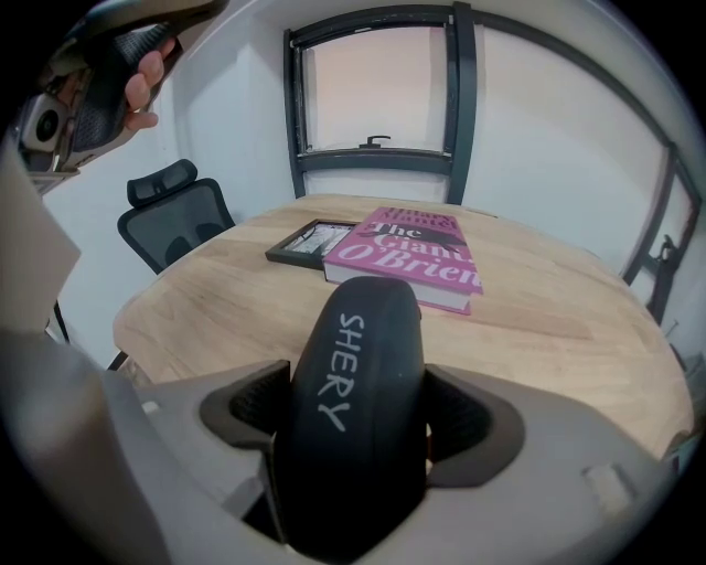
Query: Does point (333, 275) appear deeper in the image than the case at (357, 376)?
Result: Yes.
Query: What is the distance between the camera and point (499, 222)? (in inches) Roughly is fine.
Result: Approximately 16 inches.
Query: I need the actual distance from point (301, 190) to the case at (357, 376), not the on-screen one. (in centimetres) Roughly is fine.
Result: Approximately 119 centimetres.
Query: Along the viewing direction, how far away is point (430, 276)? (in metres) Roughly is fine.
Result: Approximately 0.15 metres.
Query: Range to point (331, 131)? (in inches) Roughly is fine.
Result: Approximately 31 inches.
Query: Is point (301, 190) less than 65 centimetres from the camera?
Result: No.
